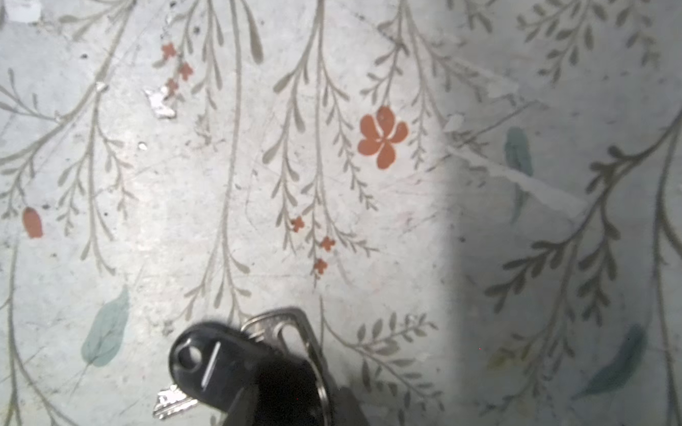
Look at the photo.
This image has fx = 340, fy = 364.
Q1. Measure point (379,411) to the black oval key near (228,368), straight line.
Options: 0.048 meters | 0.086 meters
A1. 0.048 meters

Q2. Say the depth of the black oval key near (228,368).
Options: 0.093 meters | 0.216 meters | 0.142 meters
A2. 0.093 meters

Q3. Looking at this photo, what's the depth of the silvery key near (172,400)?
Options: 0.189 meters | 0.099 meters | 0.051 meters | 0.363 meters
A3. 0.099 meters

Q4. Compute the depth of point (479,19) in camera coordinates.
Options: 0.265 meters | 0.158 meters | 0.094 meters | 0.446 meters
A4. 0.094 meters

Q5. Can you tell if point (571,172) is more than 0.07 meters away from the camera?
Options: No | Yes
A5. Yes

